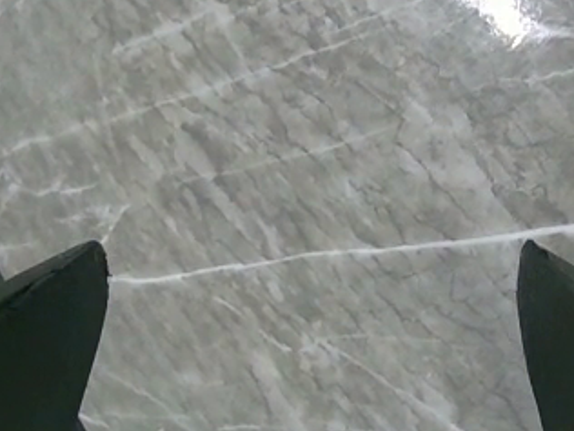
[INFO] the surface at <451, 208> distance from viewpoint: 23.5 centimeters
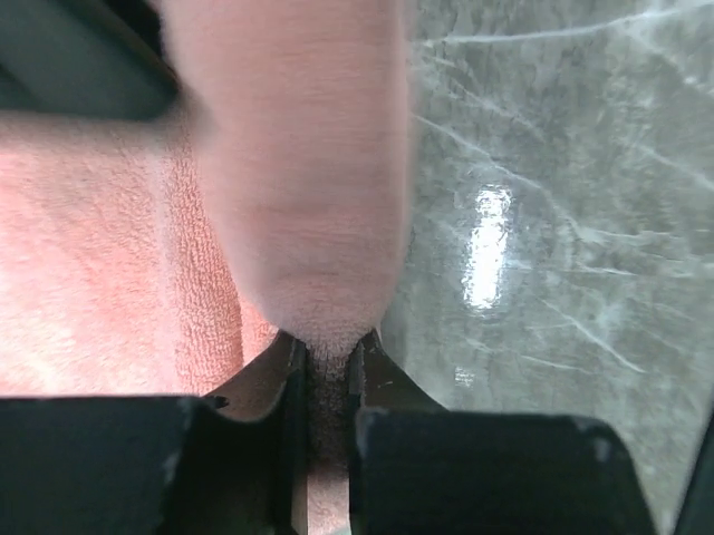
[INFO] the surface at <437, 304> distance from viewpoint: 17.2 centimeters
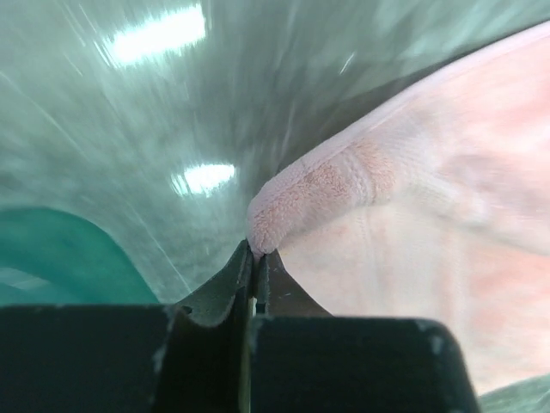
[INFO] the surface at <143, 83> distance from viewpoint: 16.3 centimeters
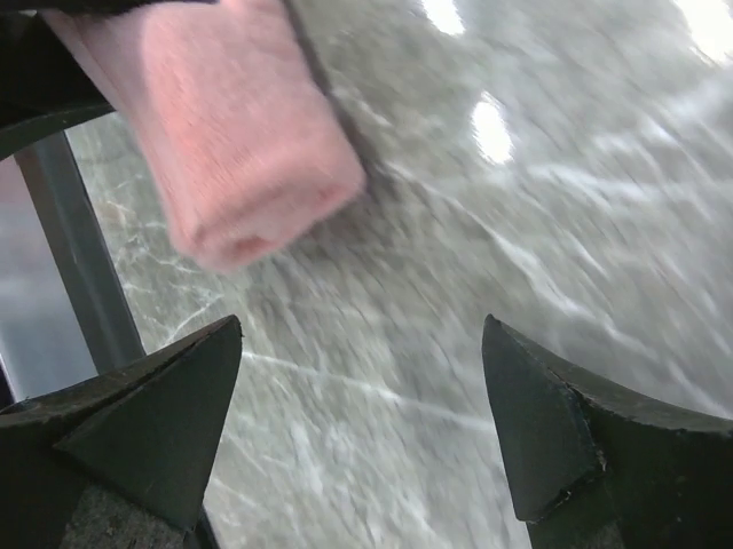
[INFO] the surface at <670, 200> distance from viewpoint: 13.7 centimeters
